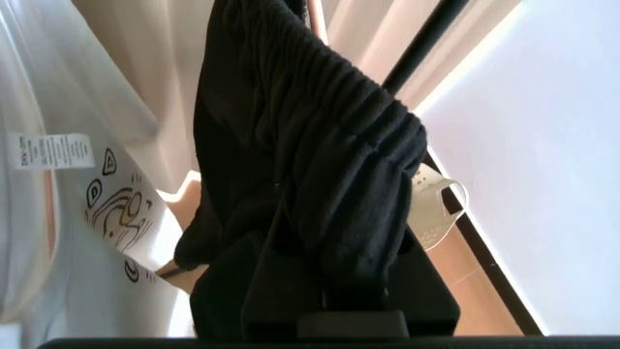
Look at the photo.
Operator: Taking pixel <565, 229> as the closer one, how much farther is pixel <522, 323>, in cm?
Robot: 25.1 cm
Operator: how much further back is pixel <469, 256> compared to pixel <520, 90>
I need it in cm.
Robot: 40.5 cm
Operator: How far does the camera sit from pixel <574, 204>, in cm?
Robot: 101.7 cm
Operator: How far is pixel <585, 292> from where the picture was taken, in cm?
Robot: 107.4 cm
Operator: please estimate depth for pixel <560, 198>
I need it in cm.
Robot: 105.2 cm
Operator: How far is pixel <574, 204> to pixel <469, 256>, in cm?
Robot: 54.0 cm
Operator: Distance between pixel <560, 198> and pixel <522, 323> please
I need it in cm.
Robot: 61.8 cm
